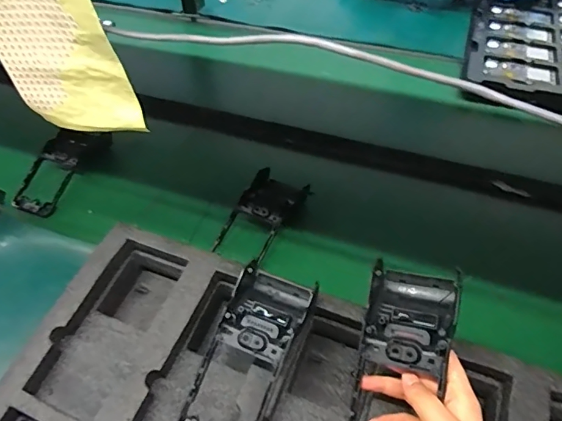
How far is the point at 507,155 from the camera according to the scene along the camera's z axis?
0.923 metres

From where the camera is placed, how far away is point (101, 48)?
0.370 metres

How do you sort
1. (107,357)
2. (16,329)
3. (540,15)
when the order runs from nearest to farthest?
(107,357)
(16,329)
(540,15)

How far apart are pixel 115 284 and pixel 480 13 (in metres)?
0.962

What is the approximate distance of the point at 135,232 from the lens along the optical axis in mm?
545

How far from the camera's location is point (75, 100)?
0.428 m

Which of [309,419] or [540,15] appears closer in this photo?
[309,419]

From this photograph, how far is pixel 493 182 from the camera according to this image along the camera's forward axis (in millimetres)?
705

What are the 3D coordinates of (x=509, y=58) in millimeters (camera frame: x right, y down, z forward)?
(439, -294, 912)

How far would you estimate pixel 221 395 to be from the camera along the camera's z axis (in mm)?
457

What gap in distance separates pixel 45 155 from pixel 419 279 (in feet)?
1.949

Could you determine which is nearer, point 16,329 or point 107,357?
point 107,357

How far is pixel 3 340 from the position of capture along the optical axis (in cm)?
57.1

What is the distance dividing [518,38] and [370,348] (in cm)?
83.9

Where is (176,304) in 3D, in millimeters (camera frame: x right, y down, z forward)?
(-112, 101, 489)

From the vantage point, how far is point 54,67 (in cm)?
40.2

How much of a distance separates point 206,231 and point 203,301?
17.6 centimetres

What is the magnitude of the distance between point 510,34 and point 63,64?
91.0 cm

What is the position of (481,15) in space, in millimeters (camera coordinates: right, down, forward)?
(440, -429, 1038)

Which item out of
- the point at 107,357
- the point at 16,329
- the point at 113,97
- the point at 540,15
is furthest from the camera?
the point at 540,15

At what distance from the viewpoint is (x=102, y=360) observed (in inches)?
18.78

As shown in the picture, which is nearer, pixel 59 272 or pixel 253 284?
pixel 253 284

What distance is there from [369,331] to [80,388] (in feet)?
0.976
